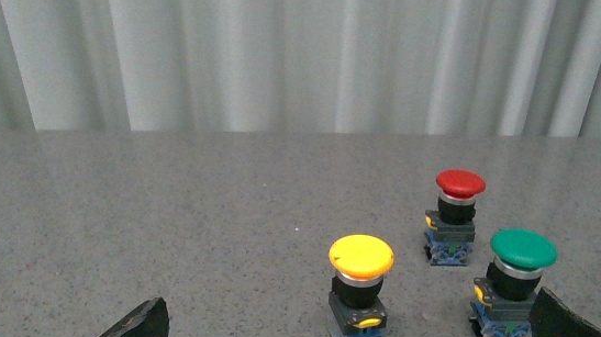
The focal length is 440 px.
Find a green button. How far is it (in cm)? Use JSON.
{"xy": [523, 248], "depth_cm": 26.3}
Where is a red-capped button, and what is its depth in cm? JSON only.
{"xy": [459, 182], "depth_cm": 34.4}
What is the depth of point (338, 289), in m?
0.268
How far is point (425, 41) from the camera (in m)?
0.626
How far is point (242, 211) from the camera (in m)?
0.456
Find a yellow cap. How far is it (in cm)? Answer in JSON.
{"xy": [359, 256], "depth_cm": 25.9}
